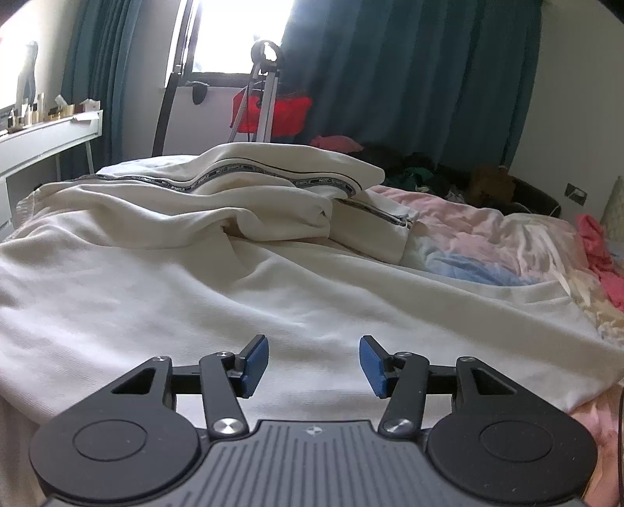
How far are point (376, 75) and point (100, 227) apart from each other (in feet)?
5.269

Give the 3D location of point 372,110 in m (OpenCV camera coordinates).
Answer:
(0.326, -0.909, 1.464)

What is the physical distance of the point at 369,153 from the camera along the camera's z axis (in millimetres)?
1360

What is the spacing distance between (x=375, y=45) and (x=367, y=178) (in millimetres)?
1369

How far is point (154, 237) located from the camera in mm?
310

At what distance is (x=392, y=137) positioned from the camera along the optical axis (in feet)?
5.030

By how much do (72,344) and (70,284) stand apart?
92 millimetres

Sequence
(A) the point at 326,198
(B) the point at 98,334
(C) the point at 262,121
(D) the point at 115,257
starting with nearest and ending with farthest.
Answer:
(B) the point at 98,334 → (D) the point at 115,257 → (A) the point at 326,198 → (C) the point at 262,121

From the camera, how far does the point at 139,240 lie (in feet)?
1.015

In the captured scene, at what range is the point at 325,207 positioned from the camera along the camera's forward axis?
0.398 metres

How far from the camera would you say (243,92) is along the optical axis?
1.138 meters

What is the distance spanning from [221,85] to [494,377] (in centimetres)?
185.5

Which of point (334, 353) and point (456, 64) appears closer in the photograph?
point (334, 353)

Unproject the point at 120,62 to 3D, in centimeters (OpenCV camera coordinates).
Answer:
(-117.5, -125.1, 110.5)

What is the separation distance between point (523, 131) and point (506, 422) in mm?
2239

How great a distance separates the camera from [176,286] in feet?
0.899

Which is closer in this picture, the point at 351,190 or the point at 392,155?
the point at 351,190

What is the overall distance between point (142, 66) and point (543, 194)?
262.2cm

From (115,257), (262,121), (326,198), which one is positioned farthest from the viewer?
(262,121)

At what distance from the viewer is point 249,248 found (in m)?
0.350

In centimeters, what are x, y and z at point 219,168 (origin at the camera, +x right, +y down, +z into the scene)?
(-14.0, -14.8, 39.3)

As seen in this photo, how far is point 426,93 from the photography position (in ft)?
4.512

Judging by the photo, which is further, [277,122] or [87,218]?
[277,122]
